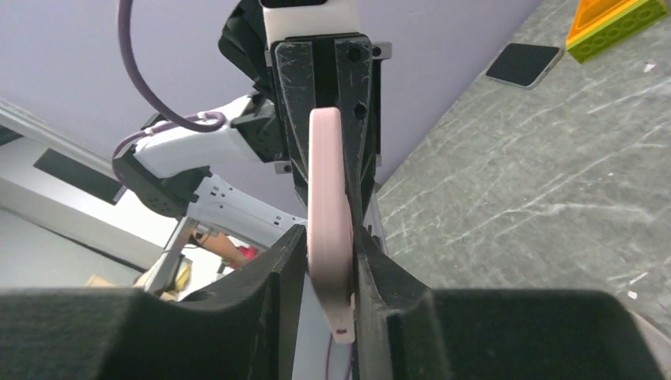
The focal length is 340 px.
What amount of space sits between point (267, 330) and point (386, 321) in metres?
0.04

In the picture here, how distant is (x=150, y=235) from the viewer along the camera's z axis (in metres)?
3.12

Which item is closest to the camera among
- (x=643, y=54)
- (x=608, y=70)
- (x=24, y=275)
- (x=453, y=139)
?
(x=643, y=54)

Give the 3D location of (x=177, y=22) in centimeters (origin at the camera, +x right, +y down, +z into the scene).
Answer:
(-31.9, -32.2, 66.2)

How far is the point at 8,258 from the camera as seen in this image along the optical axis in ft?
8.73

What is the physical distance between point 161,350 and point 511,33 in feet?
2.67

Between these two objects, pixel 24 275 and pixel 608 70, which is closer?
pixel 608 70

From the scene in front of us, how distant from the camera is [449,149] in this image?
2.098ft

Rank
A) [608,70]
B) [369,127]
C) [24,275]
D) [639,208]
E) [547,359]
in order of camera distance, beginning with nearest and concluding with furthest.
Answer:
1. [547,359]
2. [369,127]
3. [639,208]
4. [608,70]
5. [24,275]

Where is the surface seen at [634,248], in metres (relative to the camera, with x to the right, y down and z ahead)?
(0.255, 0.052, 0.296)

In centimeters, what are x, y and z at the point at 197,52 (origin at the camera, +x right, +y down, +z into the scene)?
(-29.2, -27.4, 69.0)

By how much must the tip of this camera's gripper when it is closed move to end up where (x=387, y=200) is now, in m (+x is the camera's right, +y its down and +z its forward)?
(0.106, 0.008, 0.606)

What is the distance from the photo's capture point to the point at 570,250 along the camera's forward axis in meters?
0.34

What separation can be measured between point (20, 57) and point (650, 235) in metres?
1.04

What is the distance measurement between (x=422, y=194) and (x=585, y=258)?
1.084 ft

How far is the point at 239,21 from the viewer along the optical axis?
0.27 metres

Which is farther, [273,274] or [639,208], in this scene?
[639,208]

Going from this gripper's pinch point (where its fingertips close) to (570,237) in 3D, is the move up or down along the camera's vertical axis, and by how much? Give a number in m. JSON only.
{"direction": "down", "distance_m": 0.032}

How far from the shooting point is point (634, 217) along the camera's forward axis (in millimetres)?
309

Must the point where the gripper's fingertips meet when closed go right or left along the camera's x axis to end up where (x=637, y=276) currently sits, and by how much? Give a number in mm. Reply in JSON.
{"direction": "right", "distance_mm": 253}

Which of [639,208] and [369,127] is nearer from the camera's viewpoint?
[369,127]

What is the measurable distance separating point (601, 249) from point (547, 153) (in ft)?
0.51

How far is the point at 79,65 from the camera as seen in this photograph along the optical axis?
699 mm

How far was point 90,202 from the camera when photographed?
3.01 metres

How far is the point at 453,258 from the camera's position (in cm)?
48.4

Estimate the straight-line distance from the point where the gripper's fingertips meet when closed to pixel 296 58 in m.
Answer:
0.11

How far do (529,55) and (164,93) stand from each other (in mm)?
710
